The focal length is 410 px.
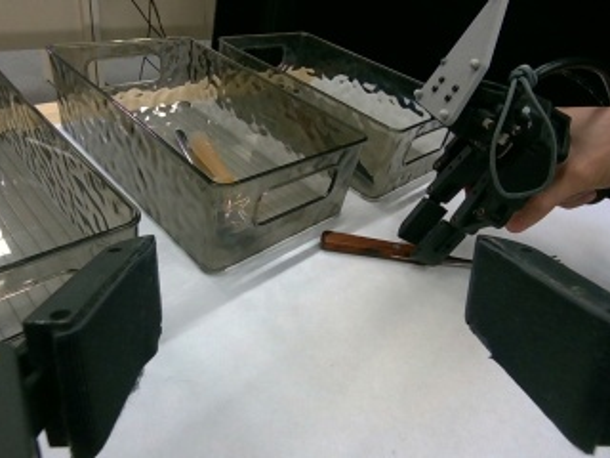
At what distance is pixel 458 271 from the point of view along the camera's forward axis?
350mm

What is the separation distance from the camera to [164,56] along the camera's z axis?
1.447ft

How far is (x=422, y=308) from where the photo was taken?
1.006 feet

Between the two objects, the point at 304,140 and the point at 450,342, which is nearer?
the point at 450,342

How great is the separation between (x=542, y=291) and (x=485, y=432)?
0.200 m

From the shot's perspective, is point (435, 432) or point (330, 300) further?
point (330, 300)

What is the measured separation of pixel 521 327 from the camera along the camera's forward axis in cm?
8.3

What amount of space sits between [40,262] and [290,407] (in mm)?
144

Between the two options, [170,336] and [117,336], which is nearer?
[117,336]

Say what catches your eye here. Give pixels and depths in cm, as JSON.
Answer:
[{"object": "fork handle", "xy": [361, 247], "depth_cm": 33.5}]

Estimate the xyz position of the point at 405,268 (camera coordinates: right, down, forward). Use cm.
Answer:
(8.0, 3.1, 33.8)

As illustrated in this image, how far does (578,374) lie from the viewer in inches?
2.81

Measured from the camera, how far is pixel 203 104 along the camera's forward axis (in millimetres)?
474

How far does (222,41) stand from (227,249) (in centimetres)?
31.4

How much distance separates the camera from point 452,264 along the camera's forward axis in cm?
35.6

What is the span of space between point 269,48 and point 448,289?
38.9 centimetres

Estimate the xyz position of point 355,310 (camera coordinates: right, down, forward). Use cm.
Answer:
(3.5, 5.7, 29.1)

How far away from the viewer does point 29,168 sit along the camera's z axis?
323mm
